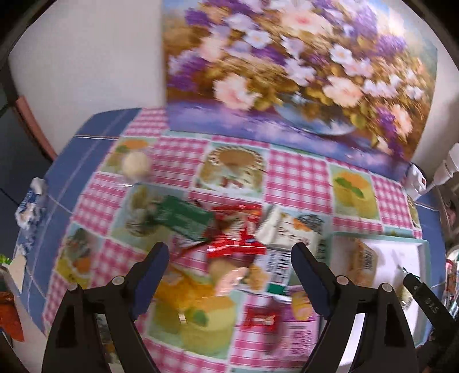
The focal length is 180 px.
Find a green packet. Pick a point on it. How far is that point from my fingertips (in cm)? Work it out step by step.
Where the fingertips would meet: at (228, 242), depth ≈ 13.1 cm
Green packet: at (190, 220), depth ≈ 21.2 cm
Forward = object depth − fingertip depth = 21.2 − 13.1 = 8.1 cm
Right of the fingertips ≈ -4.7 cm
Down from the fingertips ≈ -0.6 cm
Straight-line distance = √(forward² + right² + down²) = √(8.1² + (-4.7)² + (-0.6)²) = 9.4 cm
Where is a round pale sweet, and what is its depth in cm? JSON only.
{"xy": [136, 162], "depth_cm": 28.8}
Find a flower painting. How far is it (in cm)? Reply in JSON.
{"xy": [341, 74], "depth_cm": 20.7}
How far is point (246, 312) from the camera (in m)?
0.196
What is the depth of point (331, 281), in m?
0.069
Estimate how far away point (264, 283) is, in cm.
18.6
